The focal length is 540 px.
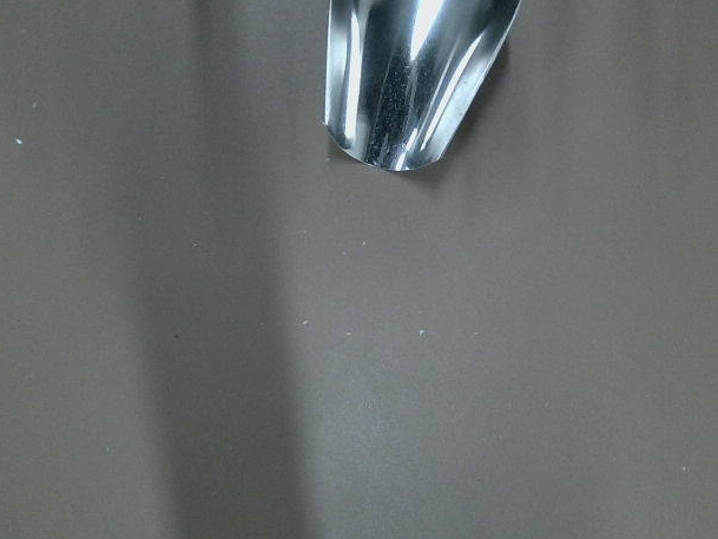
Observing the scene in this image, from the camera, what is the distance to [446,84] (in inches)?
11.57

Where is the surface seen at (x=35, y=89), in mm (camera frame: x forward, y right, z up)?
(318, -188, 105)

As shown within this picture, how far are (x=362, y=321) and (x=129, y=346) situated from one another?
0.473 ft

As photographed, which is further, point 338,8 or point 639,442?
point 639,442

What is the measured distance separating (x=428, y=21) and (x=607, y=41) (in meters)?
0.11

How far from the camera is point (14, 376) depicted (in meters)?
0.34

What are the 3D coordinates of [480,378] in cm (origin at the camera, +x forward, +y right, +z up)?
(33.4, 7.4, -6.7)

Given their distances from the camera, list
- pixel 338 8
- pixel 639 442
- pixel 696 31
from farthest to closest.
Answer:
pixel 639 442 → pixel 696 31 → pixel 338 8

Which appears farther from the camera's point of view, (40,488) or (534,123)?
(40,488)

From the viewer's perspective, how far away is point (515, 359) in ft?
1.09

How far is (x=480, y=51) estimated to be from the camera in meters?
0.29

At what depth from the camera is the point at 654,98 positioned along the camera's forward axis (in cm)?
31.1

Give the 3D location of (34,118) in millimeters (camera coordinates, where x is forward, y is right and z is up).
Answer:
(320, -190, 89)

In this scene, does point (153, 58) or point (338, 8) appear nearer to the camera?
point (338, 8)

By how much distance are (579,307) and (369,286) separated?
0.416ft

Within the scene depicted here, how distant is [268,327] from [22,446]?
175 mm

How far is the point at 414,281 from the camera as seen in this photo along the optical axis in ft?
1.07

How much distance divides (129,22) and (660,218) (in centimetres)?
32.9

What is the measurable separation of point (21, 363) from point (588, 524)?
369mm

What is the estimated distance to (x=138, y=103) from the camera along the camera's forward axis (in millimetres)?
318

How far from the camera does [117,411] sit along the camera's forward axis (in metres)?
0.34

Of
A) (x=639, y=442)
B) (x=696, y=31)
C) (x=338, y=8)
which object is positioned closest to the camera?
(x=338, y=8)

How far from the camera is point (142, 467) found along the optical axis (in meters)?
0.35
